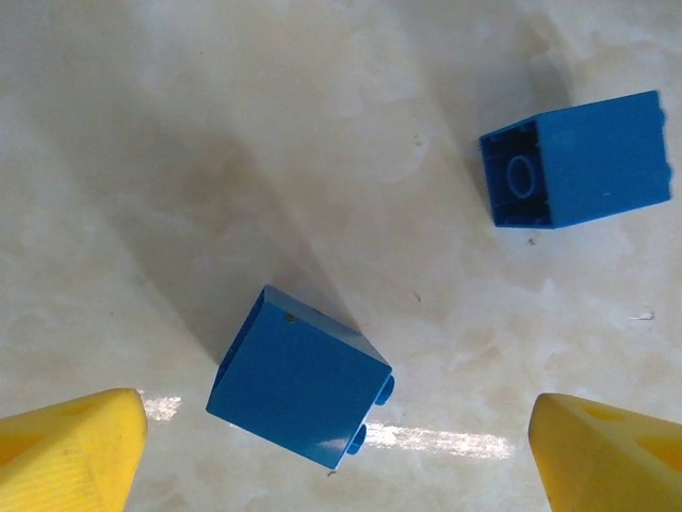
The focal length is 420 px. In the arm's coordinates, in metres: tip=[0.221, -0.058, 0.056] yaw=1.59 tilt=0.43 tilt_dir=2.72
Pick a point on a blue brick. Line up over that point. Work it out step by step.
Blue brick: pixel (301, 379)
Spot straight below the gripper: (326, 388)
Offset right in the picture ≈ -0.007 m
Offset up in the picture ≈ 0.003 m
Picture right, in the arm's axes = (cos(yaw), sin(yaw)) = (cos(1.59), sin(1.59)) = (-0.019, 1.000)
Picture up, in the arm's axes = (-sin(yaw), cos(yaw)) = (-1.000, -0.019)
Move = offset right × picture right + offset up × picture up = -0.007 × (-0.019, 1.000) + 0.003 × (-1.000, -0.019) = (-0.003, -0.007) m
New position = tip + move = (0.221, -0.058) + (-0.003, -0.007) = (0.218, -0.065) m
Distance to move = √((-0.003)² + (-0.007)²) = 0.008 m
Lined up before moving (within 0.02 m)? 0.008 < 0.02, so yes
